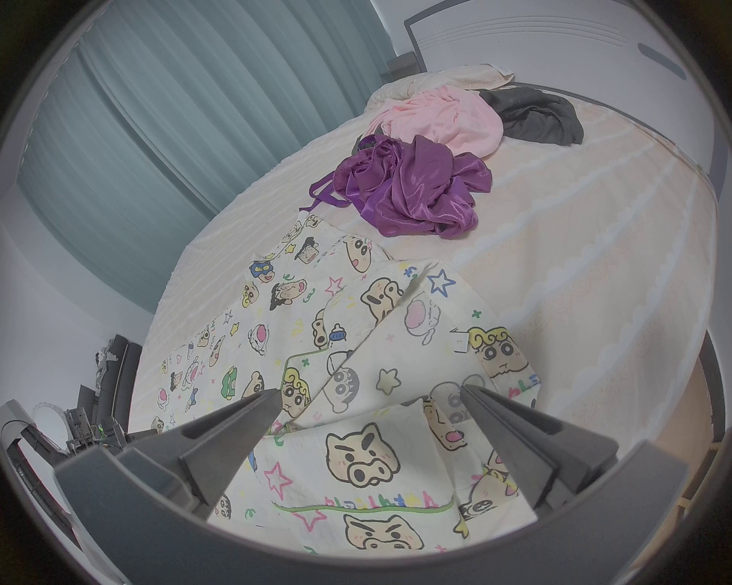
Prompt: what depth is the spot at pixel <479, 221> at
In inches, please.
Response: 7.8 inches

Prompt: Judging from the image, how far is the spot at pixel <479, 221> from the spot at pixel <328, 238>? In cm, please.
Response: 20.2 centimeters

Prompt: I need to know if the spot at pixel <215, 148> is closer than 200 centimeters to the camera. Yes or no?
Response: yes

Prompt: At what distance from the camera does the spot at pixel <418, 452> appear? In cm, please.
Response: 8.6 centimeters

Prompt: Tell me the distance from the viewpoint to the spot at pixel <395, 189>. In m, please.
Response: 0.226 meters

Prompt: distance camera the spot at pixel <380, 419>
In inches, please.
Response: 4.1 inches

